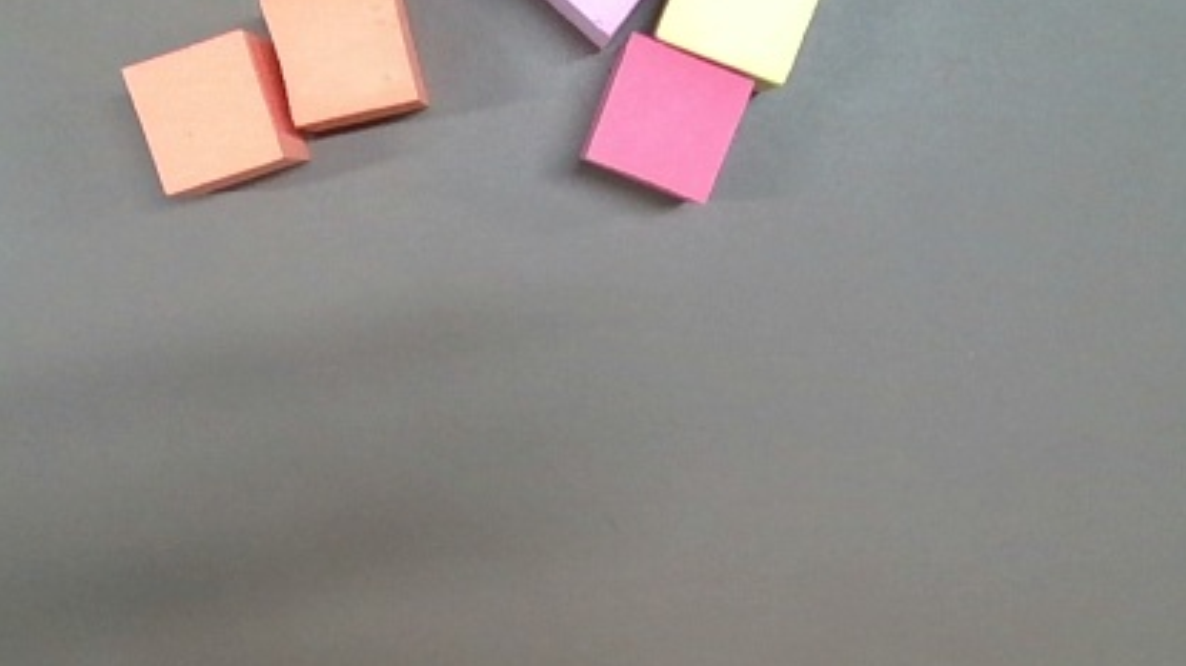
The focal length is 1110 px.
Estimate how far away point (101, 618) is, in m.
0.63
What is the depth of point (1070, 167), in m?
0.55
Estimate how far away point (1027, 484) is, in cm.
59.6
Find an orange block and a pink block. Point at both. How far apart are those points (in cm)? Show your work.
Orange block: at (210, 107), depth ≈ 50.7 cm
Pink block: at (675, 107), depth ≈ 50.3 cm
Gap across the image ≈ 21.3 cm
Depth gap = 50.7 - 50.3 = 0.4 cm
Total distance = √(gap across the image² + depth gap²) = √(21.3² + 0.4²) = 21.3 cm
